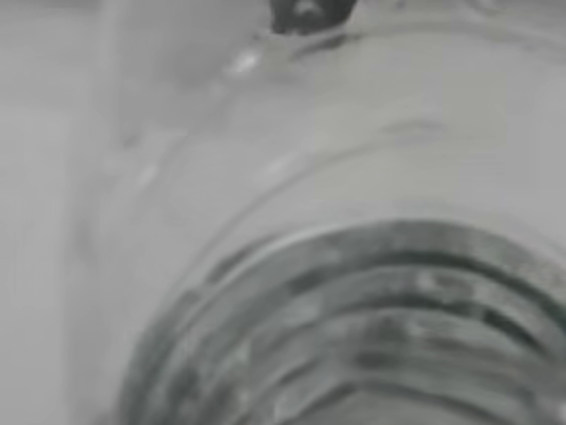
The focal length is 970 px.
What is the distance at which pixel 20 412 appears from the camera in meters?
0.198

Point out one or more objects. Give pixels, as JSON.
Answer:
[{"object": "clear bottle", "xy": [459, 286]}]

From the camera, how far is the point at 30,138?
260 millimetres

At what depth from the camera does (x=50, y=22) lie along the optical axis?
0.301m

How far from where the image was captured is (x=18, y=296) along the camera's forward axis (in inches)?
8.64
